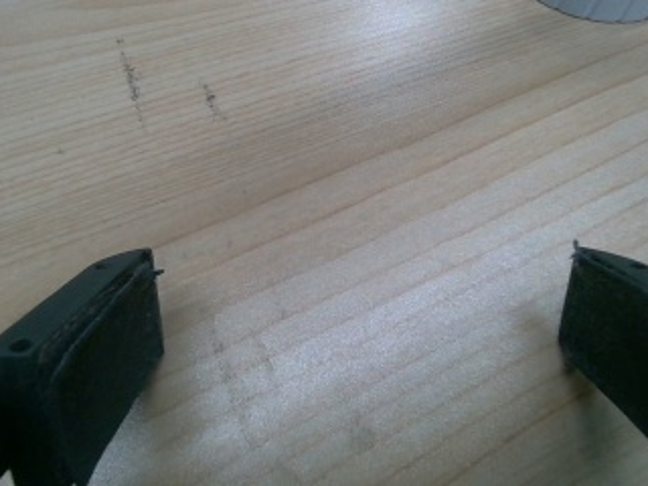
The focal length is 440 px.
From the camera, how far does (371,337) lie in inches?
3.96

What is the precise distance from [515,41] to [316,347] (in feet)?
0.393

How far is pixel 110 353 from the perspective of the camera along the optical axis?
6.9 cm

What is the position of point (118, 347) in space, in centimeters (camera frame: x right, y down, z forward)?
(-3.4, 1.7, 7.1)

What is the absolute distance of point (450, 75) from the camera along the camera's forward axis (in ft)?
0.453

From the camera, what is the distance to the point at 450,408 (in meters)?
0.094

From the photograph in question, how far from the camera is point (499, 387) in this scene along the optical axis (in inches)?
3.76

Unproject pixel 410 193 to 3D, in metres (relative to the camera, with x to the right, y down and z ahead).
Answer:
(0.023, -0.013, 0.118)

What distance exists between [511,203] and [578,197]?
1.8 cm

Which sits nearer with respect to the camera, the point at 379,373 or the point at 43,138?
the point at 379,373

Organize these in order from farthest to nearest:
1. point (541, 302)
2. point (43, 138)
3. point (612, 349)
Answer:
point (43, 138), point (541, 302), point (612, 349)

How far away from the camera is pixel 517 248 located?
4.36 inches

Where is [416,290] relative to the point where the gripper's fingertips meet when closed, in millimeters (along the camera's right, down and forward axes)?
(15, 4, -8)

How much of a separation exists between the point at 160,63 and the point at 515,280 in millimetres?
124

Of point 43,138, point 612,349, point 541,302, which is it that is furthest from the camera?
point 43,138

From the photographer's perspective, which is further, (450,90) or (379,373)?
(450,90)

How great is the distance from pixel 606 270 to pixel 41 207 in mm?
132

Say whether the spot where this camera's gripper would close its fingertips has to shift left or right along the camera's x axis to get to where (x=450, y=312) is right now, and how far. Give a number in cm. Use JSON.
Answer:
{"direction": "right", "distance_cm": 2.3}

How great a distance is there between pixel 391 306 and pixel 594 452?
50 mm

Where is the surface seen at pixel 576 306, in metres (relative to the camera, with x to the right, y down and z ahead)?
(0.048, 0.012, 0.085)

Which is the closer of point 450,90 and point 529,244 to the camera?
point 529,244

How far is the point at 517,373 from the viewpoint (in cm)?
9.7

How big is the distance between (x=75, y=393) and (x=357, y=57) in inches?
4.85

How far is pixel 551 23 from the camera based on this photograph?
5.88 inches

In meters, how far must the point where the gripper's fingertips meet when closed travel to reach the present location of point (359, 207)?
0.017

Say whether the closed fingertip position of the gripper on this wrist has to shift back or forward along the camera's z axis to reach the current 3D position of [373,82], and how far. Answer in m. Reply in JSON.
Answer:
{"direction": "forward", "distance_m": 0.023}

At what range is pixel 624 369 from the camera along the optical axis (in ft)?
0.250
